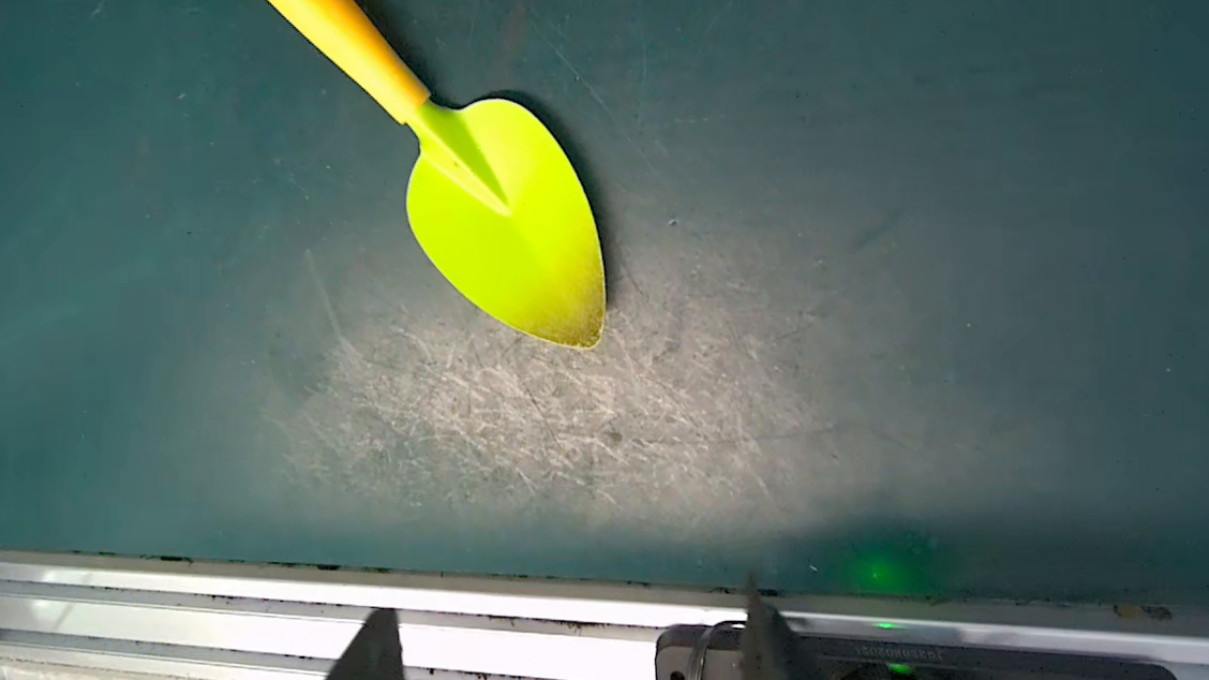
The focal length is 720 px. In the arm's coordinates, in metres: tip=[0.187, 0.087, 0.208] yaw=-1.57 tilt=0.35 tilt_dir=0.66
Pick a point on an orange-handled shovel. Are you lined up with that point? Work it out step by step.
Orange-handled shovel: at (506, 225)
Where the gripper would land: (683, 293)
Error right in the image ≈ -0.072 m
Error up in the image ≈ 0.024 m
Image right, in the arm's axes = (cos(yaw), sin(yaw)) = (cos(-1.57), sin(-1.57)) = (0.001, -1.000)
Image up, in the arm's axes = (-sin(yaw), cos(yaw)) = (1.000, 0.001)
Move = error right · image right + error up · image up = -0.072 · (0.001, -1.000) + 0.024 · (1.000, 0.001) = (0.024, 0.072) m
Goal = tip + move = (0.187, 0.087) + (0.024, 0.072) = (0.211, 0.159) m
Length of the move = √(0.024² + 0.072²) = 0.076 m
Lined up (within 0.02 m)? 0.076 ≥ 0.02, so no
